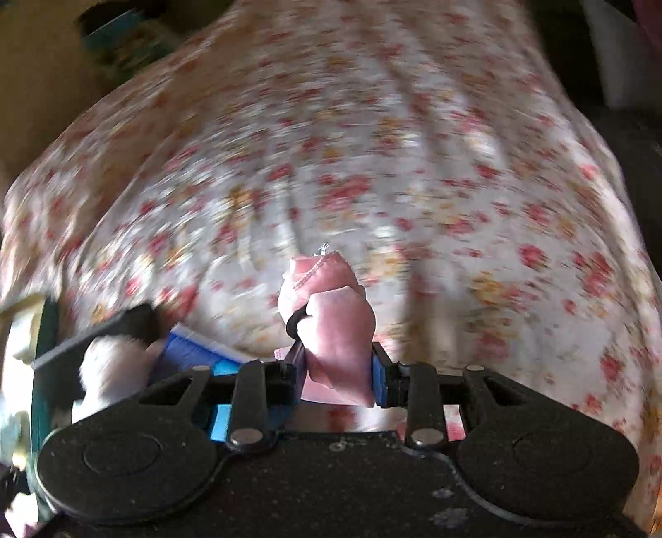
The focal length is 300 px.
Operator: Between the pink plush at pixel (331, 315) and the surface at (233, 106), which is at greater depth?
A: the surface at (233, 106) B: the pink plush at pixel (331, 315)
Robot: A: the surface at (233, 106)
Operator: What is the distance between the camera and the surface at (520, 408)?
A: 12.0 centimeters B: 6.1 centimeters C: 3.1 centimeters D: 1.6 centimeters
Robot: B: 6.1 centimeters
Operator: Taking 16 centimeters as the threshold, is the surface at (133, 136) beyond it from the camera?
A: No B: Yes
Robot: B: Yes
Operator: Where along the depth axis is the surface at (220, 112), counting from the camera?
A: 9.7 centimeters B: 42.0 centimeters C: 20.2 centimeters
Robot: B: 42.0 centimeters
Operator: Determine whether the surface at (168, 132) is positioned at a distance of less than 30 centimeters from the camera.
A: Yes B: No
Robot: B: No
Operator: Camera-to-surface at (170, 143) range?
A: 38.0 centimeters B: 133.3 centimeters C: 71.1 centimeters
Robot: A: 38.0 centimeters
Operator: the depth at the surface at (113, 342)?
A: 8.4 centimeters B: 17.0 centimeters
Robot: B: 17.0 centimeters
